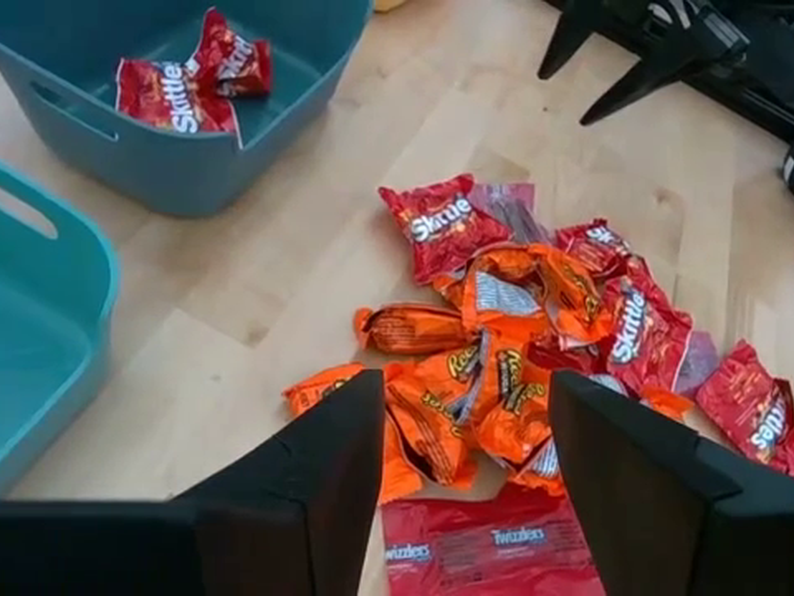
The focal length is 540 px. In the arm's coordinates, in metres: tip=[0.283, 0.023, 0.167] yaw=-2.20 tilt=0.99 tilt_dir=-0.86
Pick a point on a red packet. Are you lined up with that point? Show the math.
Red packet: at (498, 547)
Where the gripper would land if it went straight down: (319, 551)
Gap right in the picture ≈ 0.084 m
Gap up in the picture ≈ 0.005 m
Picture right, in the arm's axes = (cos(yaw), sin(yaw)) = (cos(-2.20), sin(-2.20)) = (-0.589, -0.808)
Picture up, in the arm's axes = (-sin(yaw), cos(yaw)) = (0.808, -0.589)
Move = gap right × picture right + gap up × picture up = 0.084 × (-0.589, -0.808) + 0.005 × (0.808, -0.589) = (-0.045, -0.071) m
New position = tip + move = (0.283, 0.023) + (-0.045, -0.071) = (0.238, -0.048) m
Length of the move = √((-0.045)² + (-0.071)²) = 0.084 m
Lined up (within 0.02 m)? 0.084 ≥ 0.02, so no
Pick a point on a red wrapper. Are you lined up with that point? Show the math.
Red wrapper: at (743, 398)
Where the gripper would land if it went straight down: (319, 551)
Gap right in the picture ≈ 0.275 m
Gap up in the picture ≈ 0.108 m
Picture right, in the arm's axes = (cos(yaw), sin(yaw)) = (cos(-2.20), sin(-2.20)) = (-0.589, -0.808)
Picture up, in the arm's axes = (-sin(yaw), cos(yaw)) = (0.808, -0.589)
Move = gap right × picture right + gap up × picture up = 0.275 × (-0.589, -0.808) + 0.108 × (0.808, -0.589) = (-0.075, -0.286) m
New position = tip + move = (0.283, 0.023) + (-0.075, -0.286) = (0.208, -0.263) m
Length of the move = √((-0.075)² + (-0.286)²) = 0.296 m
Lined up (within 0.02 m)? 0.296 ≥ 0.02, so no
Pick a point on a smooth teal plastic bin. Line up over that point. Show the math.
Smooth teal plastic bin: at (2, 287)
Where the gripper would land if it went straight down: (319, 551)
Gap right in the picture ≈ -0.167 m
Gap up in the picture ≈ 0.107 m
Picture right, in the arm's axes = (cos(yaw), sin(yaw)) = (cos(-2.20), sin(-2.20)) = (-0.589, -0.808)
Picture up, in the arm's axes = (-sin(yaw), cos(yaw)) = (0.808, -0.589)
Move = gap right × picture right + gap up × picture up = -0.167 × (-0.589, -0.808) + 0.107 × (0.808, -0.589) = (0.185, 0.072) m
New position = tip + move = (0.283, 0.023) + (0.185, 0.072) = (0.468, 0.095) m
Length of the move = √(0.185² + 0.072²) = 0.199 m
Lined up to begin with (within 0.02 m)? 0.199 ≥ 0.02, so no
